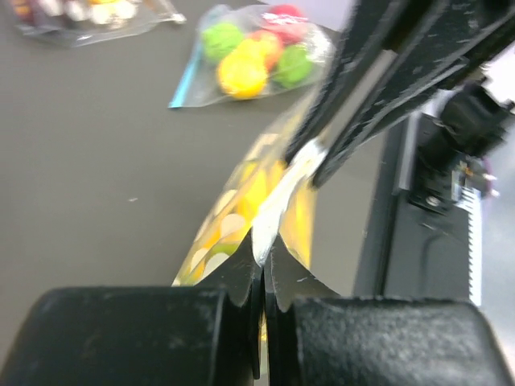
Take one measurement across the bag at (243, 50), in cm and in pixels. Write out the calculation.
Physical size ~ 23.0 cm
Edge pixels: (190, 58), (327, 38)
Apparent size = sqrt((327 - 190)**2 + (58 - 38)**2) = 138 px
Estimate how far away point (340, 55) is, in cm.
10.9
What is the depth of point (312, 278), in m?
0.086
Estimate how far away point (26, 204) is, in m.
0.372
